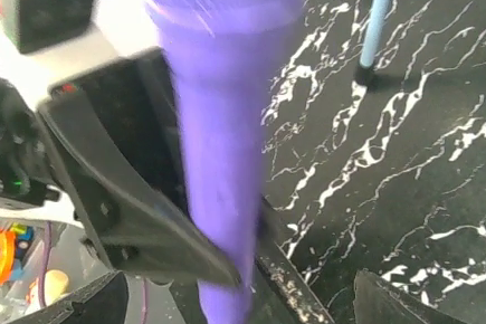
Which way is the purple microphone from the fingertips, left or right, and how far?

0.4 cm to the left.

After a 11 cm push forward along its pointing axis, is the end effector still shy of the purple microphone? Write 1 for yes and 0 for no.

0

